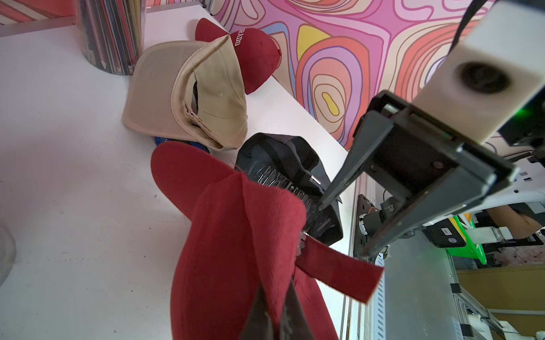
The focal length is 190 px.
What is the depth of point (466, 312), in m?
0.635
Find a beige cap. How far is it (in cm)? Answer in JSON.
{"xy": [189, 97], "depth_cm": 33.4}
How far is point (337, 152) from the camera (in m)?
0.650
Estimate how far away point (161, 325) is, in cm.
23.3
